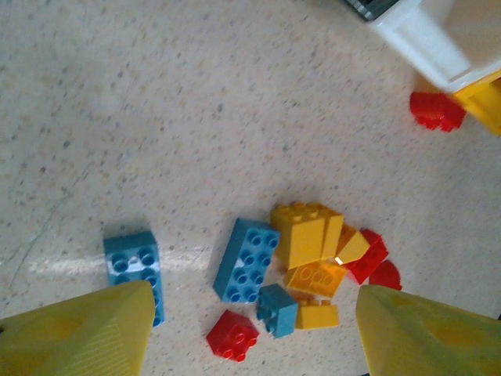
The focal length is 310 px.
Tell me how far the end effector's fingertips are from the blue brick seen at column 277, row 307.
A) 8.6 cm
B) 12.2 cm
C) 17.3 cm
C)
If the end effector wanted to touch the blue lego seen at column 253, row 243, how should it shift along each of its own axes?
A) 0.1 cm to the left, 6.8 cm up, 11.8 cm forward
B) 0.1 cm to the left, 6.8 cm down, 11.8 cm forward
B)
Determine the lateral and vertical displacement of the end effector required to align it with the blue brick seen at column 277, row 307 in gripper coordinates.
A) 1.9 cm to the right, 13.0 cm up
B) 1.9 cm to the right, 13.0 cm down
B)
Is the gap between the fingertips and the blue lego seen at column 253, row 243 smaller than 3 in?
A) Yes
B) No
B)
